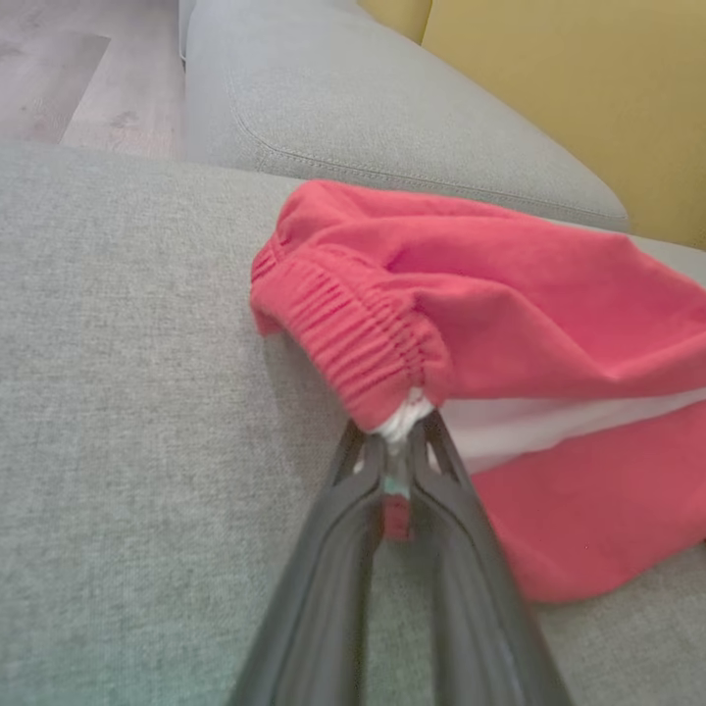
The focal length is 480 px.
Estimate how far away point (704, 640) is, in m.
0.133
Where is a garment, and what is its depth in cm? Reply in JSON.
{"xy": [429, 336], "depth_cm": 9.5}
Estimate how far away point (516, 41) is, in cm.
96.8
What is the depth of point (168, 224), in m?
0.205
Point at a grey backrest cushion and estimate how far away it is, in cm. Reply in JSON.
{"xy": [321, 101], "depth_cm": 51.8}
